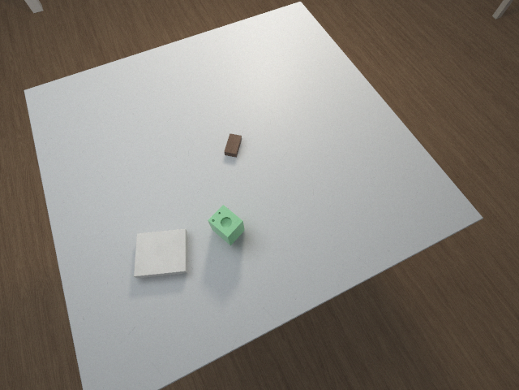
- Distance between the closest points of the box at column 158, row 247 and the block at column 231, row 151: 26.6 cm
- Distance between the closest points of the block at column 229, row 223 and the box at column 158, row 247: 6.8 cm
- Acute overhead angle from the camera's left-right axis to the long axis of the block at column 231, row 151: 78 degrees
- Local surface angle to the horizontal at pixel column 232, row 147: 1 degree
